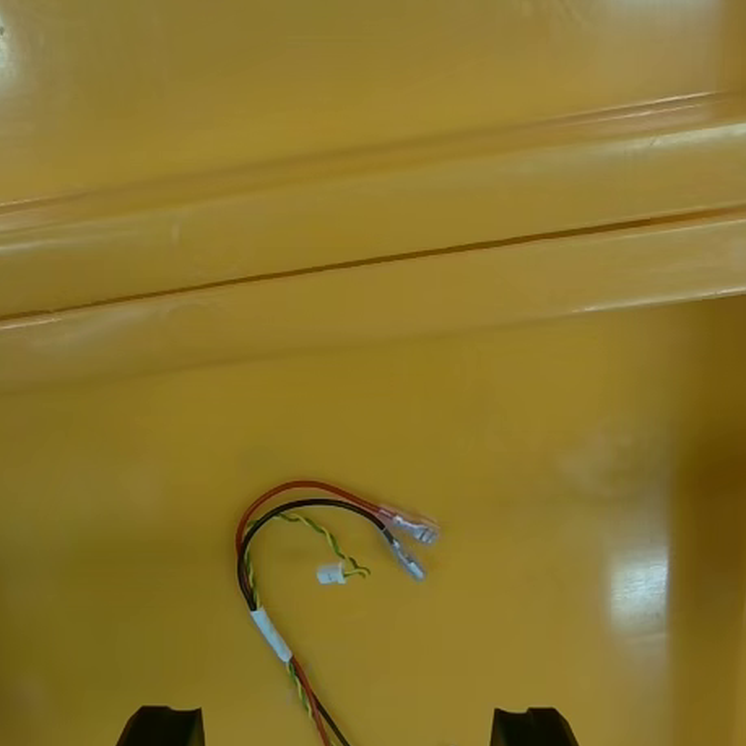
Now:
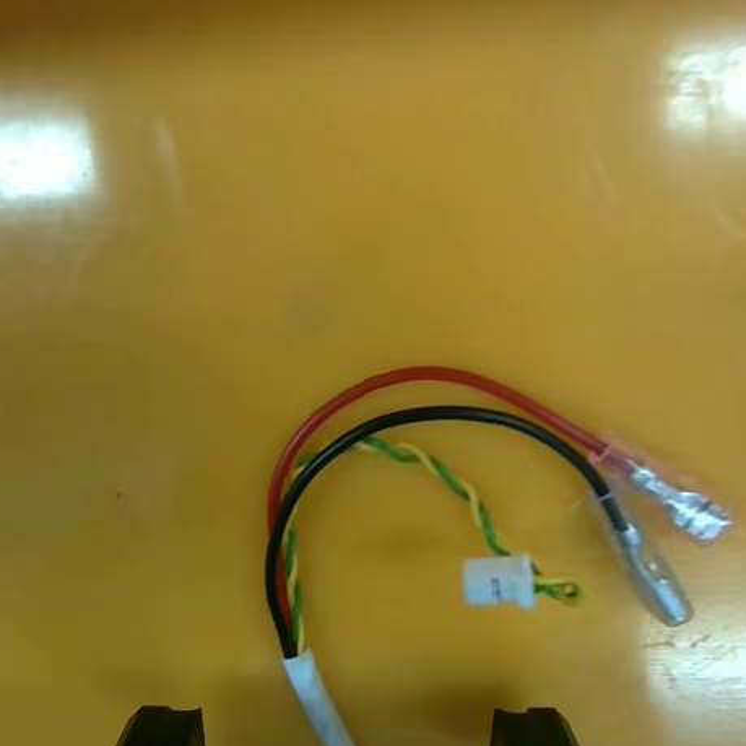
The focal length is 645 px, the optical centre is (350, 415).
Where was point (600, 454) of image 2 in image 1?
[378, 512]
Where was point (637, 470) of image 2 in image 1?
[394, 517]
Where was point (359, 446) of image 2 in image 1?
[273, 517]
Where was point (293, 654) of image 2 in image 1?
[254, 609]
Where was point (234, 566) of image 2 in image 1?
[224, 572]
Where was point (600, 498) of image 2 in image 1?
[381, 530]
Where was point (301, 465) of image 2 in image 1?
[249, 526]
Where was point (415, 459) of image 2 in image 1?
[299, 520]
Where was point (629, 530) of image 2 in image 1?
[395, 543]
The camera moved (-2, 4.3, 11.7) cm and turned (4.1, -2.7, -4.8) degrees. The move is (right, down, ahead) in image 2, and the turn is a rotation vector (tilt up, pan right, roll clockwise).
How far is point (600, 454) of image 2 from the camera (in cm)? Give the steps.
In image 1: (378, 512)
Lens distortion: small
Corrected for the turn = (378, 512) rotated by (-4.1, 2.7, 4.8) degrees = (399, 563)
Parallax in x = 399 - 600 = -201 px
Pixels from centre = 399 - 350 = 49 px
Depth = (focal length * move right - pixels from centre * move ahead) / parallax = (645 * (-2) - 49 * 11.7) / (-201) = (-1290 - 573.3) / (-201) = -1863.3 / (-201) = 9.3 cm
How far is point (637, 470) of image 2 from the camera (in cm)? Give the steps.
In image 1: (394, 517)
Lens distortion: small
Corrected for the turn = (394, 517) rotated by (-4.1, 2.7, 4.8) degrees = (415, 570)
Parallax in x = 415 - 637 = -222 px
Pixels from centre = 415 - 350 = 65 px
Depth = (focal length * move right - pixels from centre * move ahead) / parallax = (645 * (-2) - 65 * 11.7) / (-222) = (-1290 - 760.5) / (-222) = -2050.5 / (-222) = 9.2 cm
